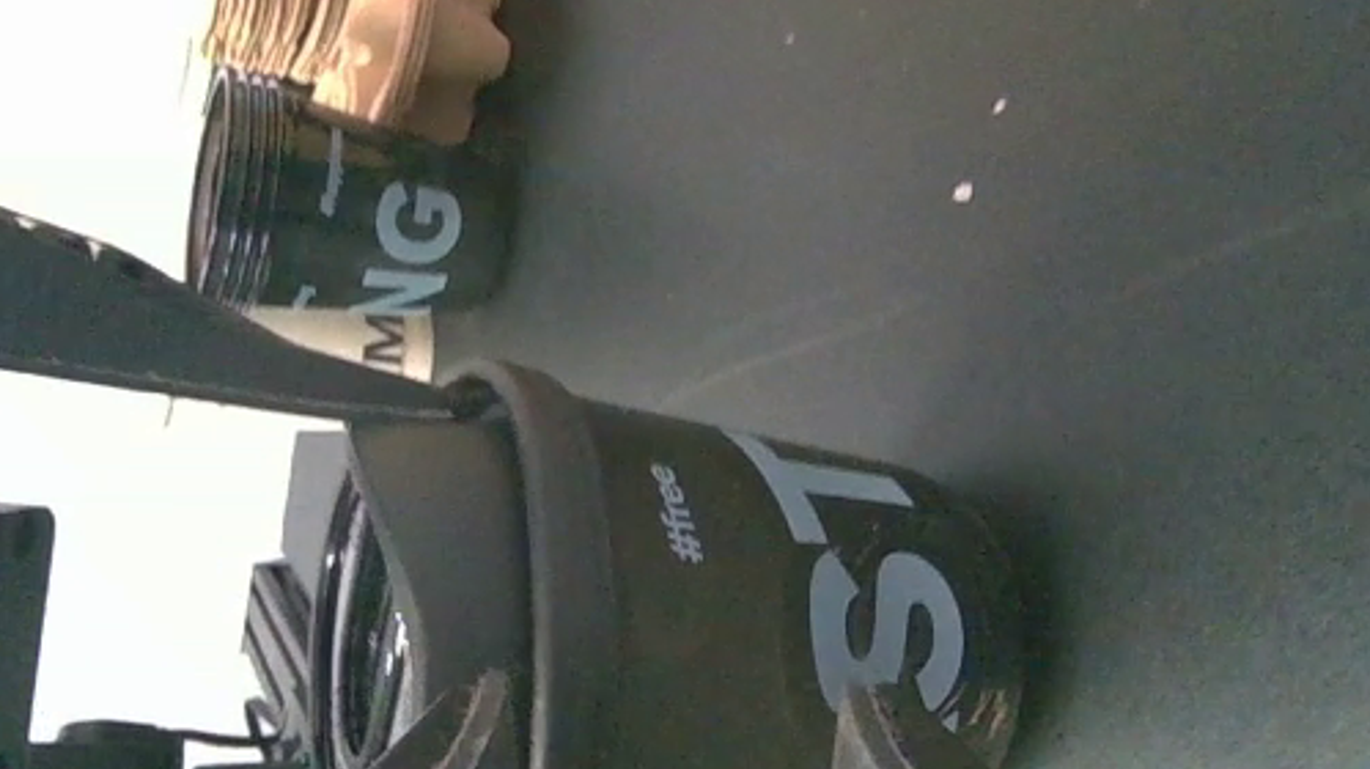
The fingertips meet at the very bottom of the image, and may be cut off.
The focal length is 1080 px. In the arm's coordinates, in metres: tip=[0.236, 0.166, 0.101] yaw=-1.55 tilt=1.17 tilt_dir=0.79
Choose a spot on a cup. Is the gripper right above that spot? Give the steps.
Cup: pixel (712, 638)
Going straight down, the gripper lands at: (1295, 710)
Gap right in the picture ≈ -0.031 m
Gap up in the picture ≈ 0.009 m
Picture right, in the arm's axes = (cos(yaw), sin(yaw)) = (cos(-1.55), sin(-1.55)) = (0.021, -1.000)
Picture up, in the arm's axes = (-sin(yaw), cos(yaw)) = (1.000, 0.021)
Move = gap right · picture right + gap up · picture up = -0.031 · (0.021, -1.000) + 0.009 · (1.000, 0.021) = (0.008, 0.031) m
New position = tip + move = (0.236, 0.166) + (0.008, 0.031) = (0.244, 0.197) m
Length of the move = √(0.008² + 0.031²) = 0.032 m
Lined up (within 0.02 m)? 0.032 ≥ 0.02, so no
